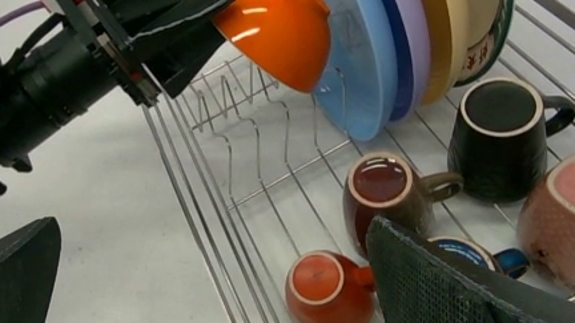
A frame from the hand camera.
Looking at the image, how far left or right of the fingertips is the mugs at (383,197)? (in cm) For the mugs at (383,197): 11.2 centimetres right.
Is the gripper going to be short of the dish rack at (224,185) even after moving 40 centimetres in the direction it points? No.
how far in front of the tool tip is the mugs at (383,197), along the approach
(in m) Roughly 0.111 metres.
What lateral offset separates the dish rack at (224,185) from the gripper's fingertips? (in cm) Around 1.1 centimetres right.
